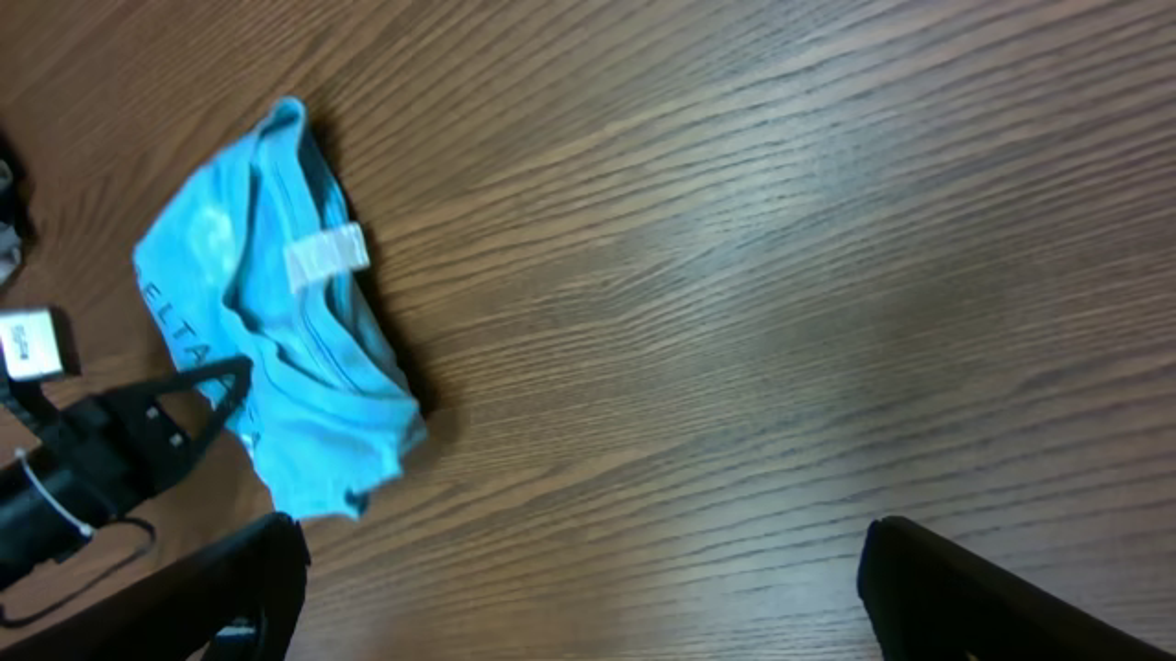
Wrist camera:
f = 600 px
### Measure the small white tag at (324,256) for me, longest side. Measure in centimeters. Number only.
4.4

### Quick check: width of the small white tag at (324,256)? Measure in centimeters. Number only.
2.6

### Depth to the blue cloth, please. Measure in centimeters. Number only.
34.2

